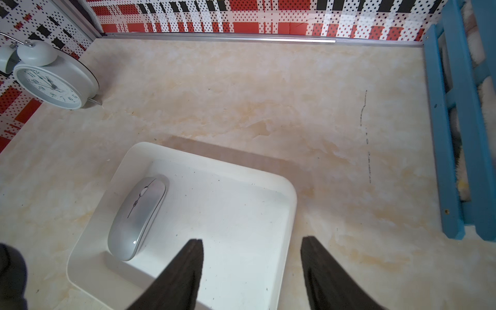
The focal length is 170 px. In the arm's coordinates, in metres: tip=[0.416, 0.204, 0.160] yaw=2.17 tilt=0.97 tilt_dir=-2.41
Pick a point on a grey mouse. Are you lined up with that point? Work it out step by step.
Grey mouse: pixel (140, 207)
Spot straight below the gripper: (270, 253)
Error right in the picture ≈ -0.184 m
Error up in the picture ≈ 0.054 m
Picture right, in the arm's axes = (cos(yaw), sin(yaw)) = (cos(2.17), sin(2.17)) = (-0.564, 0.826)
Picture up, in the arm's axes = (-sin(yaw), cos(yaw)) = (-0.826, -0.564)
Move = error right * picture right + error up * picture up = -0.184 * (-0.564, 0.826) + 0.054 * (-0.826, -0.564) = (0.059, -0.182) m
New position = tip + move = (0.416, 0.204) + (0.059, -0.182) = (0.475, 0.022) m
Length of the move = sqrt(0.059^2 + (-0.182)^2) = 0.191 m
Lined up (within 0.02 m)? 0.191 >= 0.02, so no
